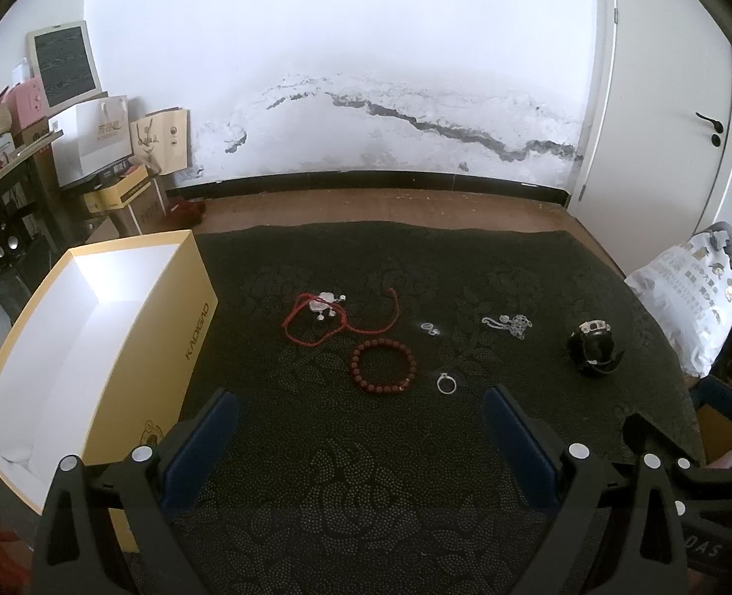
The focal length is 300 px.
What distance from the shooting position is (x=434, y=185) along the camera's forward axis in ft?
5.15

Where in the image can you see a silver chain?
(509, 324)

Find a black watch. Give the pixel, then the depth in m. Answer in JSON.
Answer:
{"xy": [593, 348], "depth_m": 0.274}

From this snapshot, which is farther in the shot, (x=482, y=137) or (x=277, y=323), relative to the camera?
(x=482, y=137)

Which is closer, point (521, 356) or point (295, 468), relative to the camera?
point (295, 468)

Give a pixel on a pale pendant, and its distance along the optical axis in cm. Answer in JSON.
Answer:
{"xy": [319, 305], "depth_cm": 34.5}

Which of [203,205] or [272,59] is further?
[203,205]

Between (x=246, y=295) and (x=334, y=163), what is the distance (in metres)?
1.32

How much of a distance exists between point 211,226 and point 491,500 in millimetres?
1507

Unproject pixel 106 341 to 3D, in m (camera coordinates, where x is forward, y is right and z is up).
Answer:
(0.288, -0.341, -0.056)

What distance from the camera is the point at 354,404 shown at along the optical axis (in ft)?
0.87

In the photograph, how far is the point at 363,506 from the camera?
0.20 meters

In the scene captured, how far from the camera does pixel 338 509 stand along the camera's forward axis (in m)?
0.19

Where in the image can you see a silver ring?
[446, 384]

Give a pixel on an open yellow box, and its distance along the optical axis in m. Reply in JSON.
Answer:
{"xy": [198, 319], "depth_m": 0.292}

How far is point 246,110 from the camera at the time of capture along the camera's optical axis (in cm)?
122.2

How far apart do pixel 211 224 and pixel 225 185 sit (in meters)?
0.31

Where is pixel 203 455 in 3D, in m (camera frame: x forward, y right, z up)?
(0.075, -0.050, -0.049)

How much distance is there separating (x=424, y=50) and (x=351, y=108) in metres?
0.48

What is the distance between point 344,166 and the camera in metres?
1.49

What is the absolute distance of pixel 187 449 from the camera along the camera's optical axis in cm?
6.8

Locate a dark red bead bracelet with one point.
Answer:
[384,366]

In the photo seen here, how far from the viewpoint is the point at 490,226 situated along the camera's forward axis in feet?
4.42
